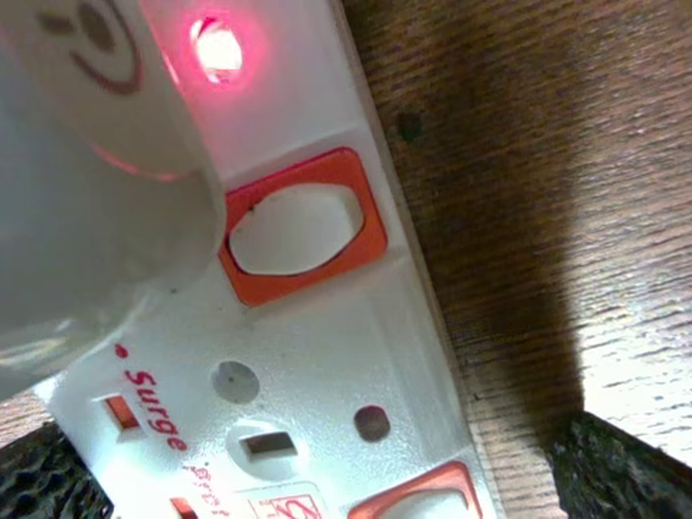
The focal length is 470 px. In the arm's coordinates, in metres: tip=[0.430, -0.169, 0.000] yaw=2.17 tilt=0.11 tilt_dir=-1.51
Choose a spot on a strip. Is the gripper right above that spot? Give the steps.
Strip: pixel (359, 496)
Where the gripper would land: (339, 429)
Gap right in the image: about 0.005 m
Gap up in the image: about 0.002 m
Image right, in the arm's axes = (cos(yaw), sin(yaw)) = (cos(2.17), sin(2.17)) = (-0.564, 0.826)
Image up, in the arm's axes = (-sin(yaw), cos(yaw)) = (-0.826, -0.564)
Move = gap right * image right + gap up * image up = 0.005 * (-0.564, 0.826) + 0.002 * (-0.826, -0.564) = (-0.004, 0.003) m
Goal = tip + move = (0.430, -0.169) + (-0.004, 0.003) = (0.426, -0.166) m
Length of the move = sqrt((-0.004)^2 + 0.003^2) = 0.005 m
Lined up (within 0.02 m)? 0.005 < 0.02, so yes
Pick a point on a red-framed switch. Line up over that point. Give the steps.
Red-framed switch: pixel (302, 229)
Where the gripper would land: (339, 429)
Gap right in the image: about -0.003 m
Gap up in the image: about 0.048 m
Image right, in the arm's axes = (cos(yaw), sin(yaw)) = (cos(2.17), sin(2.17)) = (-0.564, 0.826)
Image up, in the arm's axes = (-sin(yaw), cos(yaw)) = (-0.826, -0.564)
Move = gap right * image right + gap up * image up = -0.003 * (-0.564, 0.826) + 0.048 * (-0.826, -0.564) = (-0.038, -0.030) m
Goal = tip + move = (0.430, -0.169) + (-0.038, -0.030) = (0.392, -0.199) m
Length of the move = sqrt((-0.038)^2 + (-0.030)^2) = 0.048 m
Lined up already (within 0.02 m)? 0.048 >= 0.02, so no
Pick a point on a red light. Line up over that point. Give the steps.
Red light: pixel (218, 46)
Where the gripper would land: (339, 429)
Gap right in the image: about -0.013 m
Gap up in the image: about 0.069 m
Image right, in the arm's axes = (cos(yaw), sin(yaw)) = (cos(2.17), sin(2.17)) = (-0.564, 0.826)
Image up, in the arm's axes = (-sin(yaw), cos(yaw)) = (-0.826, -0.564)
Move = gap right * image right + gap up * image up = -0.013 * (-0.564, 0.826) + 0.069 * (-0.826, -0.564) = (-0.050, -0.050) m
Goal = tip + move = (0.430, -0.169) + (-0.050, -0.050) = (0.380, -0.219) m
Length of the move = sqrt((-0.050)^2 + (-0.050)^2) = 0.071 m
Lined up already (within 0.02 m)? 0.071 >= 0.02, so no
